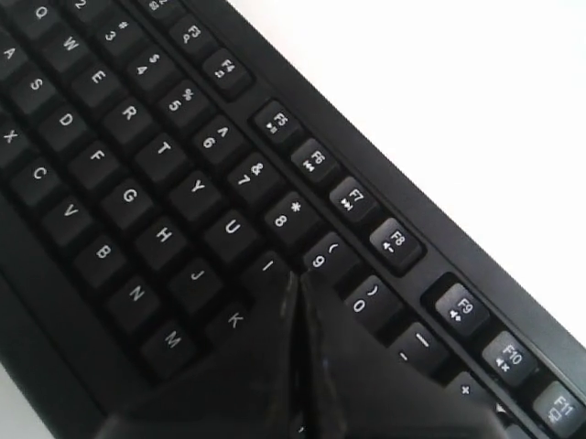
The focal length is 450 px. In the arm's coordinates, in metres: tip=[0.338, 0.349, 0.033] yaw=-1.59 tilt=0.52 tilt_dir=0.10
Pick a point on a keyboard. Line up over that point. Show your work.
Keyboard: pixel (178, 169)
Going straight down, the gripper lands at: (300, 318)
Offset right in the image ≈ -0.044 m
Offset up in the image ≈ 0.049 m
Image right, in the arm's axes = (cos(yaw), sin(yaw)) = (cos(-1.59), sin(-1.59)) = (-0.019, -1.000)
Image up, in the arm's axes = (-sin(yaw), cos(yaw)) = (1.000, -0.019)
Move = offset right · image right + offset up · image up = -0.044 · (-0.019, -1.000) + 0.049 · (1.000, -0.019) = (0.050, 0.043) m
New position = tip + move = (0.338, 0.349) + (0.050, 0.043) = (0.388, 0.392) m
Length of the move = √(0.050² + 0.043²) = 0.066 m
Lined up to begin with (within 0.02 m)? 0.066 ≥ 0.02, so no
